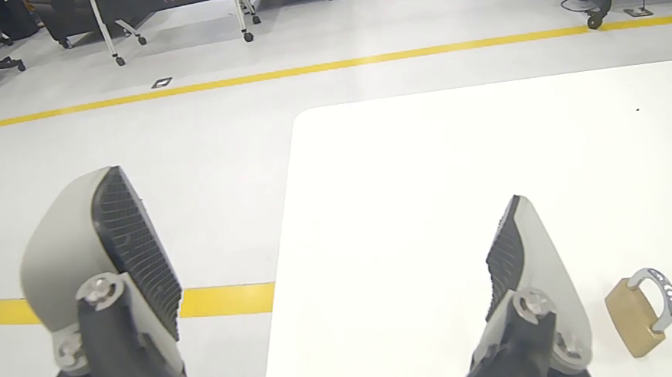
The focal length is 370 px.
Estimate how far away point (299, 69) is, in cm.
227.7
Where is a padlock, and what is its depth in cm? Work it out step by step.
Position in the image: (637, 323)
Opposite edges: (628, 278), (662, 340)
Size in pixels = √((662 − 628)² + (340 − 278)²) = 71 px
Real size ≈ 4.2 cm
Distance = focal length × real size / size in pixels = 370 × 4.2 / 71 = 21.9 cm
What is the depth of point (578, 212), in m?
0.33
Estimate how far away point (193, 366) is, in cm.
102.4
